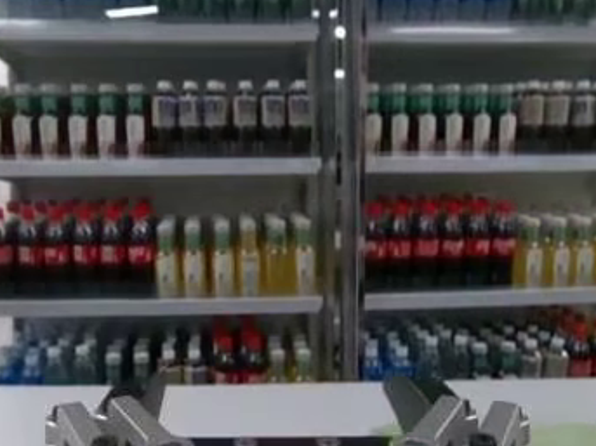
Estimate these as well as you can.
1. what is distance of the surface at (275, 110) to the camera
1.492 m
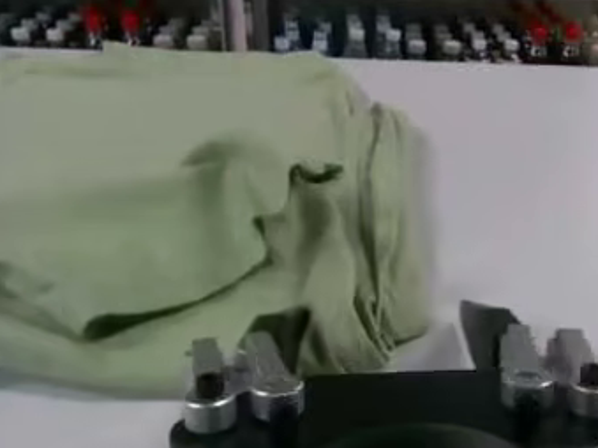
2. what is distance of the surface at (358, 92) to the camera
0.421 m
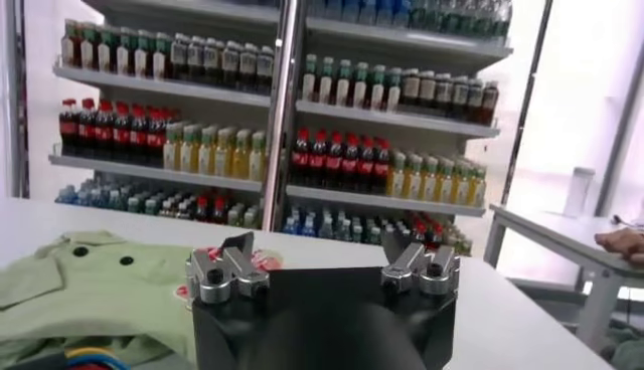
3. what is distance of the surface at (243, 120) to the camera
1.656 m
